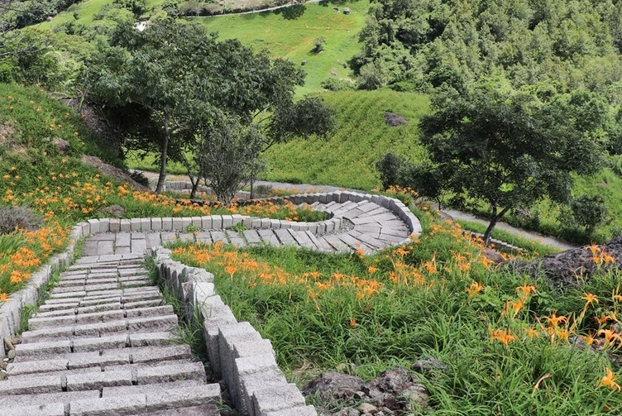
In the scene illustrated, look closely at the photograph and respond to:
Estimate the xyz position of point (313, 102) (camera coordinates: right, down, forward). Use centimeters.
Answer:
(9, -426, 1915)

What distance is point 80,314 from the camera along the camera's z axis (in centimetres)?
463

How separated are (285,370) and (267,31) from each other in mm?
25400

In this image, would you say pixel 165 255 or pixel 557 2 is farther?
pixel 557 2

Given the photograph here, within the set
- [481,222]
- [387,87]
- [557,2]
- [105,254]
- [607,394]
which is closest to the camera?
[607,394]

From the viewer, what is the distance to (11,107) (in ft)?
44.9

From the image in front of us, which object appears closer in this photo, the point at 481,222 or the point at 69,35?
the point at 481,222

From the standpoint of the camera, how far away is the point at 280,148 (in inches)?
1181

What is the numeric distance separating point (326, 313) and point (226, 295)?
101 centimetres

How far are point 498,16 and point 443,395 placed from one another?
5776cm

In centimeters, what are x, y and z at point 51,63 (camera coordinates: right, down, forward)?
(-1203, -671, 2112)

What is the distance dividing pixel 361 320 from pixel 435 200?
18.9 meters

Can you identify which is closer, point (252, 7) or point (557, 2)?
point (252, 7)

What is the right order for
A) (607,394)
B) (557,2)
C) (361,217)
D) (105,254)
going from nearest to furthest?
(607,394) → (105,254) → (361,217) → (557,2)

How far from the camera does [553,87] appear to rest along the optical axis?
41.0 meters

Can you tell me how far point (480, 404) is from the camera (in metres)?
2.55

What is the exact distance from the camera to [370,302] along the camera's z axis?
13.2 ft

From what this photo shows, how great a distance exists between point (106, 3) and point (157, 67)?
21317 mm

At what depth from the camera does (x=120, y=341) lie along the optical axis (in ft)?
12.5

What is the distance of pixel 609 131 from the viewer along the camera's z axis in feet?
110

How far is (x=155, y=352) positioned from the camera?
366cm

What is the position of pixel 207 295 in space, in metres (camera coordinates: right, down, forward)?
(-0.89, 0.74, 4.04)

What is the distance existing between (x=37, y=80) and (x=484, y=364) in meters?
22.4
